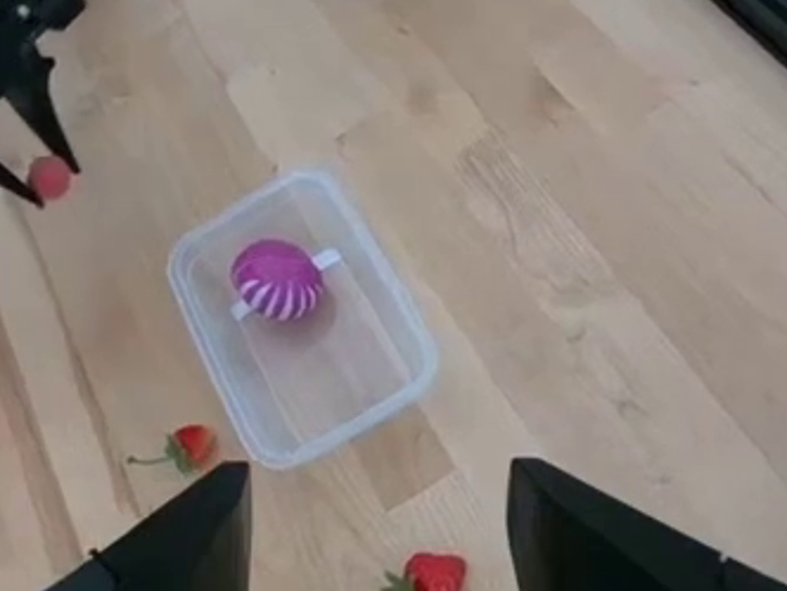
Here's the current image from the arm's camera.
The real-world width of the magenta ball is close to 5.5 centimetres.
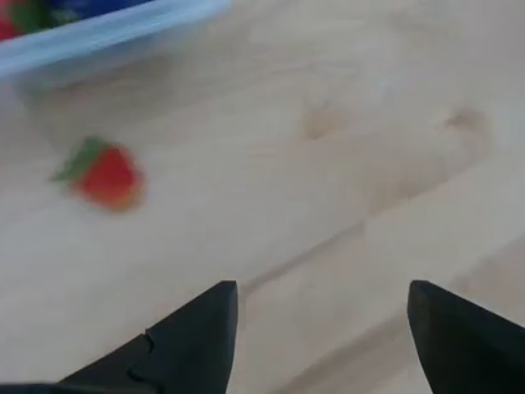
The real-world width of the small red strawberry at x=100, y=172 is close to 3.2 centimetres.
